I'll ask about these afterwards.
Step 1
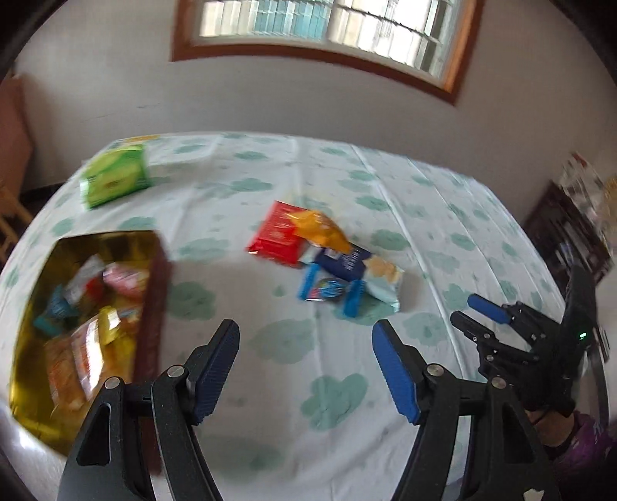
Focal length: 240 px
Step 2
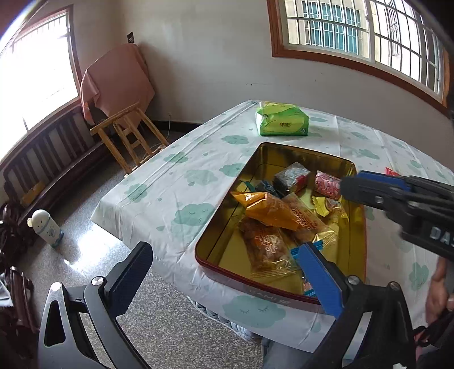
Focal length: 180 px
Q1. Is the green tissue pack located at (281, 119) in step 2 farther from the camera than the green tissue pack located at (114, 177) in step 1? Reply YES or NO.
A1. YES

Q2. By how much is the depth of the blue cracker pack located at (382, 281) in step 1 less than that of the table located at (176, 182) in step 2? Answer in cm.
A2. 6.6

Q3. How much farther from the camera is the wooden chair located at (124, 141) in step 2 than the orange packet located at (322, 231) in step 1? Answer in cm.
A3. 61.6

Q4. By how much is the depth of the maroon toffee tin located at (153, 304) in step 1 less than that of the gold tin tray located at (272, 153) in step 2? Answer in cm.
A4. 12.6

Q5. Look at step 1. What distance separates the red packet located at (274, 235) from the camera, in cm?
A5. 28.6

